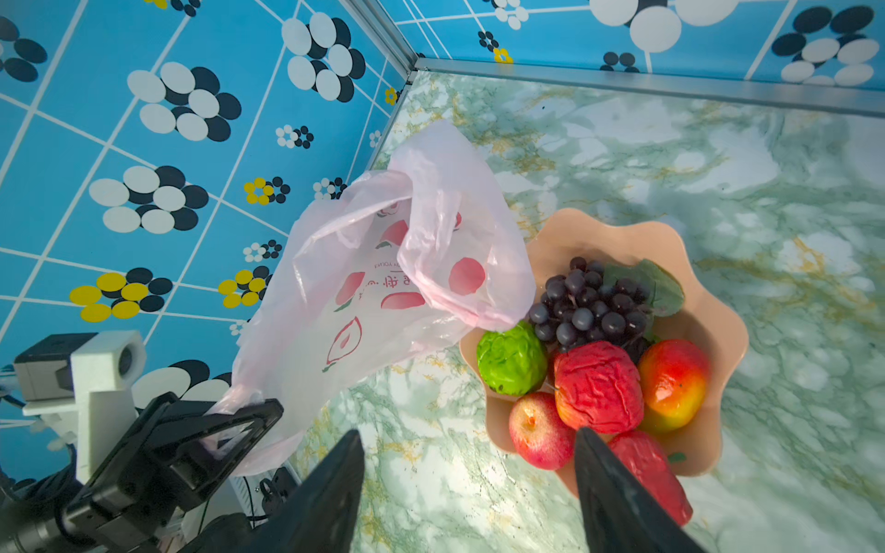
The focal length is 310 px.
To hold on to the part of the peach scalloped bowl at x=622, y=240 with a single half-width crop, which side should I cut away, right or left? Answer: left
Should the camera swing left or right to bring the toy fruits toward the centre of the view? Answer: right
